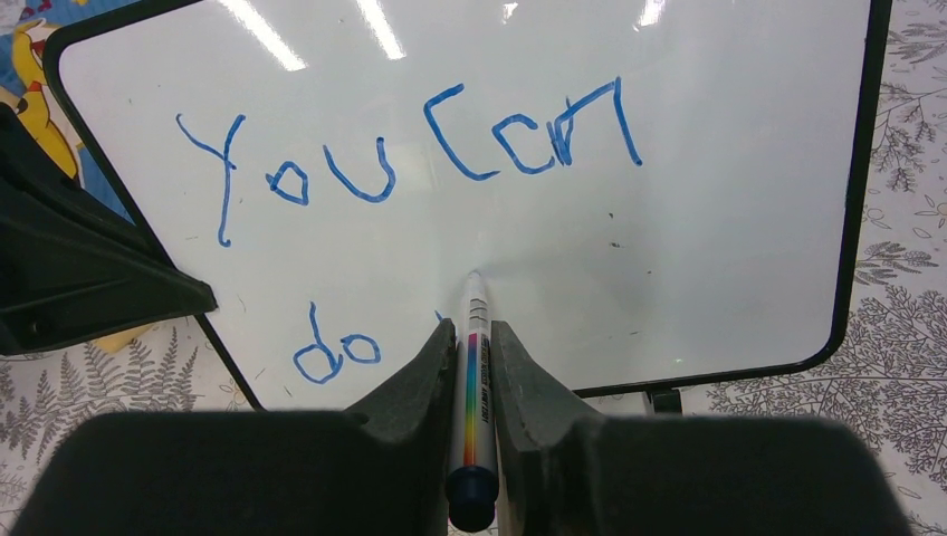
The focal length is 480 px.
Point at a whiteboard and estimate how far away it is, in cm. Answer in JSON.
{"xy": [360, 147], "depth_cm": 19.3}
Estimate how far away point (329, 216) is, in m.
0.211
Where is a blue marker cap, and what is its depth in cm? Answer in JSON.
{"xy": [471, 480], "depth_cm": 8.2}
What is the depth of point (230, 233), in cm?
22.0
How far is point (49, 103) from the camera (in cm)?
42.8
